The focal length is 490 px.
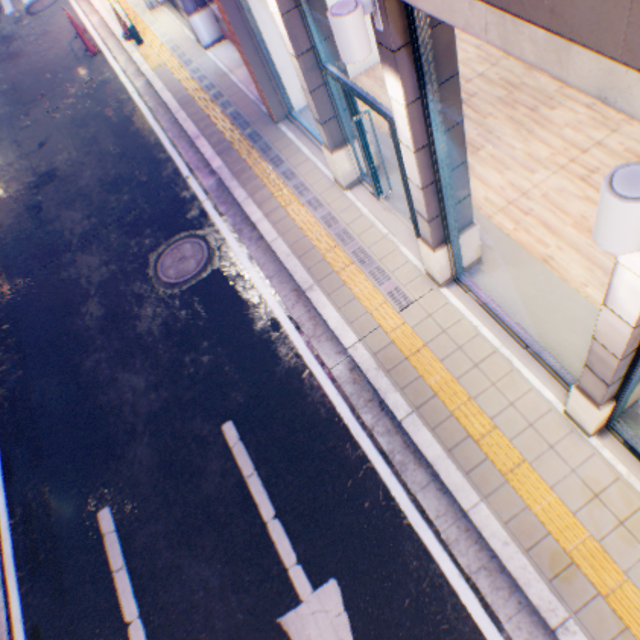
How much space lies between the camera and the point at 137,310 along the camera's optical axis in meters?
9.35

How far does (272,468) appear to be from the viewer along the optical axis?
6.87 metres

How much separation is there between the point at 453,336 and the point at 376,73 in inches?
267

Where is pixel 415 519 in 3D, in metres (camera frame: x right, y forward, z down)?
(1.20, 5.91, 2.45)

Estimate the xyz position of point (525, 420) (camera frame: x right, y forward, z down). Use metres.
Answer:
(2.57, 5.83, 1.25)

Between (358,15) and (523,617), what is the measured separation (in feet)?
19.9

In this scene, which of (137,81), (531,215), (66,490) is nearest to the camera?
(531,215)

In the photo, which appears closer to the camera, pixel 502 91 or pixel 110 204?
pixel 502 91

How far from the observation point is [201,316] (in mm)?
8762

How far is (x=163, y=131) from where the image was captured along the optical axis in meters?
12.3

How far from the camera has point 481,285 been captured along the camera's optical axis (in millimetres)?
7004

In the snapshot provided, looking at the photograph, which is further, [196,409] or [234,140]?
[234,140]

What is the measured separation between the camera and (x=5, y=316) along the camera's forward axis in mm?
10477

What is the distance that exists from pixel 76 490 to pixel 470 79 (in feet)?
33.0

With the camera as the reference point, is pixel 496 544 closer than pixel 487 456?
Yes

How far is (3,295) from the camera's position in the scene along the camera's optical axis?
10.9 metres

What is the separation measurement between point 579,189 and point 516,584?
5740mm

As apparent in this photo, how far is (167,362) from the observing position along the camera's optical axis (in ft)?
27.8

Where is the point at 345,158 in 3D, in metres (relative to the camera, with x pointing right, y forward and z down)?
(0.49, 8.42, -2.80)

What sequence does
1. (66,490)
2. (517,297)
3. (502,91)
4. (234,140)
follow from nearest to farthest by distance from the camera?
(517,297), (66,490), (502,91), (234,140)

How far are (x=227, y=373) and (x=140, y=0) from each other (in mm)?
14774

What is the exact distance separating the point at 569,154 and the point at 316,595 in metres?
7.57

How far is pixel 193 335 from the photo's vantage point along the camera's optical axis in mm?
8601
